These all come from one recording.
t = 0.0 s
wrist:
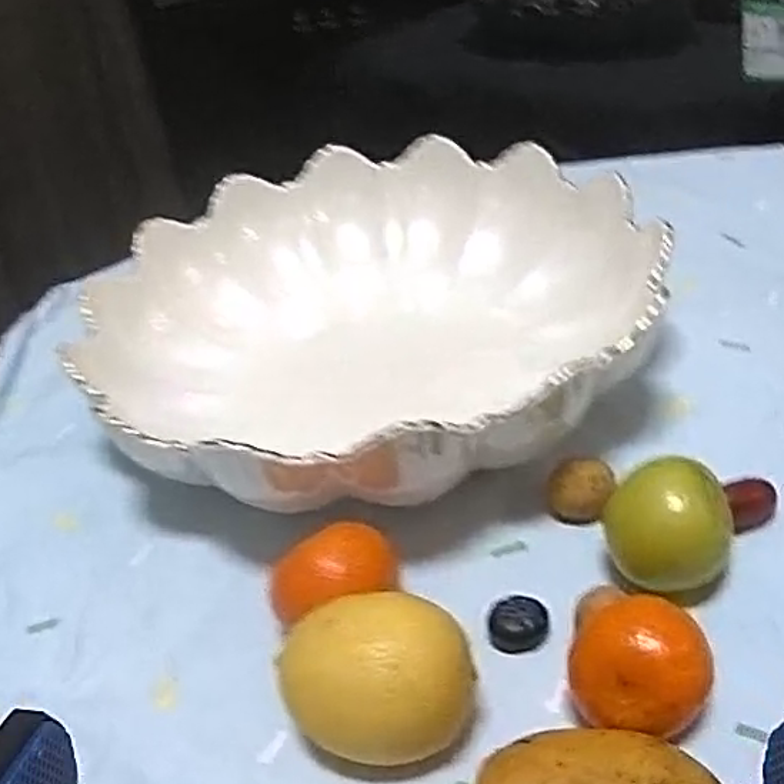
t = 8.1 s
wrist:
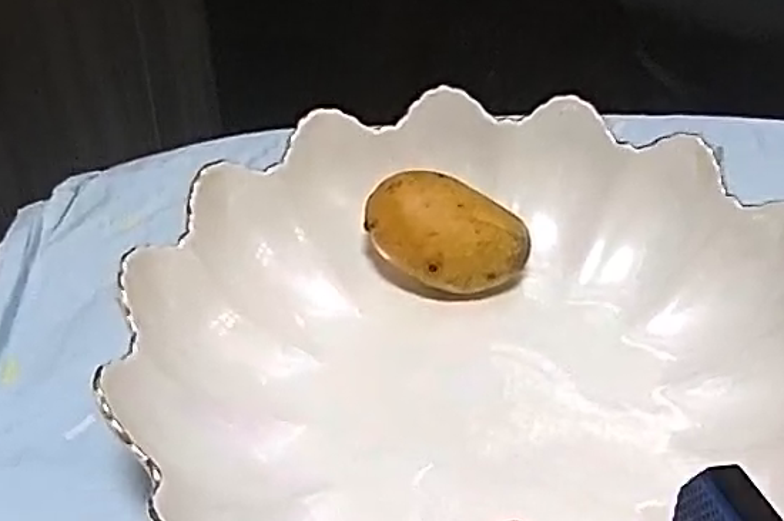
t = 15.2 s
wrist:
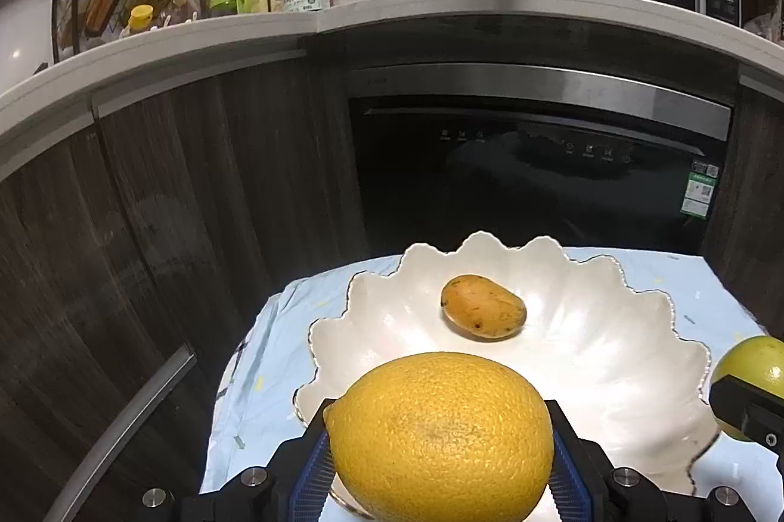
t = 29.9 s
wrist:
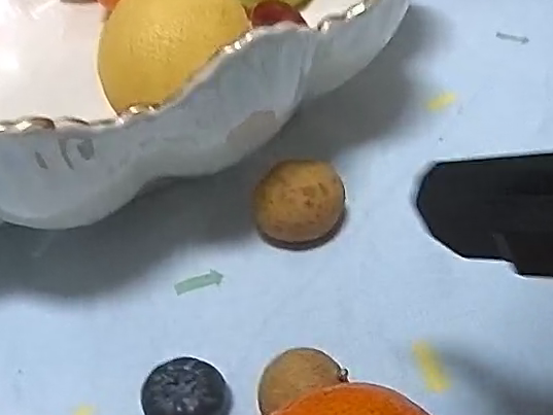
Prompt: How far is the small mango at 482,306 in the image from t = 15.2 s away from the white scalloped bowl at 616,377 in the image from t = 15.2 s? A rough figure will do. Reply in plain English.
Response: Close to 127 millimetres.

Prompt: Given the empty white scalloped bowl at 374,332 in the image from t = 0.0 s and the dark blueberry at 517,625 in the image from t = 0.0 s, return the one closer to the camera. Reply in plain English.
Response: the dark blueberry

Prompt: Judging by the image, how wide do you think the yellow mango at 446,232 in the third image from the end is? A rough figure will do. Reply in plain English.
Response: Maybe 52 millimetres.

